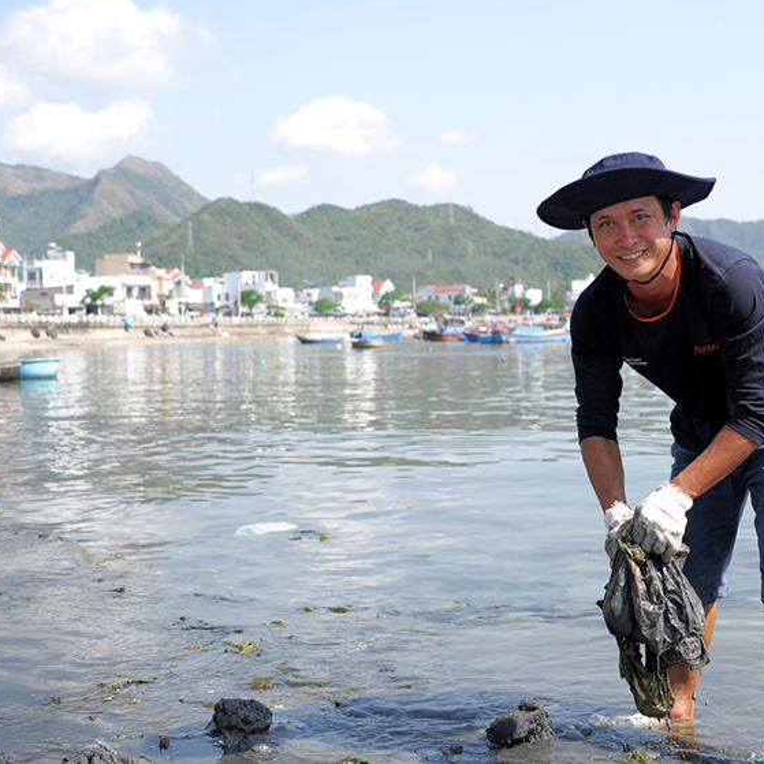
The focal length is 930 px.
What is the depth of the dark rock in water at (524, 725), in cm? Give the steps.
Edge pixels: (485, 736), (550, 722)
Physical span: about 30.0 cm
Span in the image = sqrt((550 - 485)^2 + (736 - 722)^2) = 66 px
Distance = focal length * physical span / span in the image = 930 * 30.0 / 66 = 422.7 cm
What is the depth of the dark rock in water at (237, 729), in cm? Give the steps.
Edge pixels: (210, 722), (272, 722)
Physical span: about 28.6 cm
Span in the image = 272 - 210 = 62 px
Distance = focal length * physical span / span in the image = 930 * 28.6 / 62 = 429.0 cm
